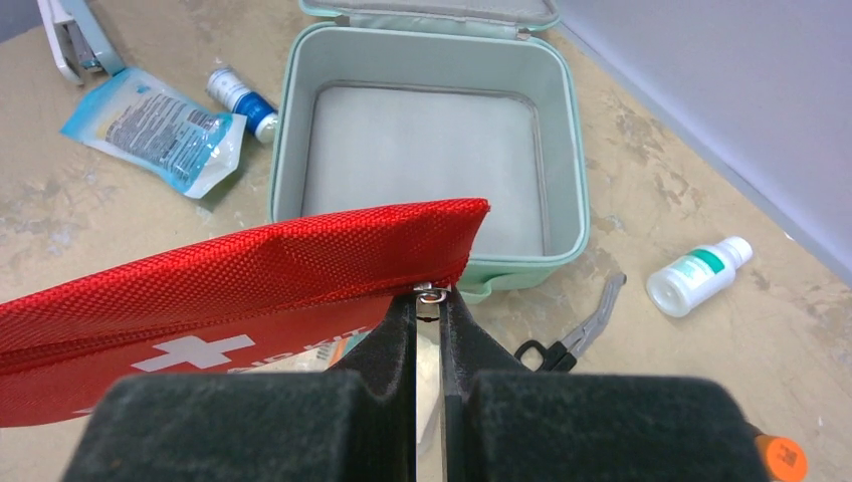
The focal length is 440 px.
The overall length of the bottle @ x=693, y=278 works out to 10.6cm.
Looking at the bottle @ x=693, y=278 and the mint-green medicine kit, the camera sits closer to the bottle.
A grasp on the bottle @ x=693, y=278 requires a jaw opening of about 4.1cm.
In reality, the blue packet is 8.1cm wide.
